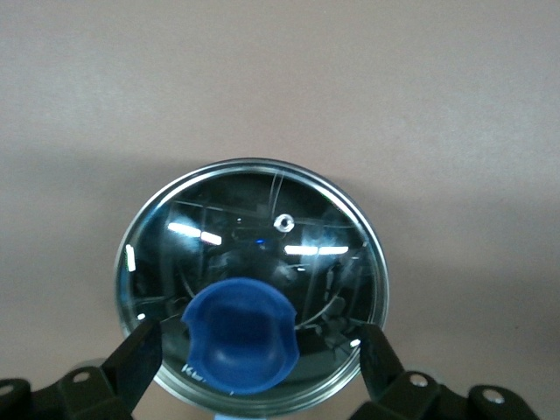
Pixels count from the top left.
- Depth reading at the point at (76, 184)?
- Looks like 288 millimetres.
- Give the depth of the point at (290, 250) relative to the camera.
- It's 197 millimetres away.
- How long would a straight line from the point at (523, 236) to the point at (181, 85) be?
- The distance is about 313 millimetres.
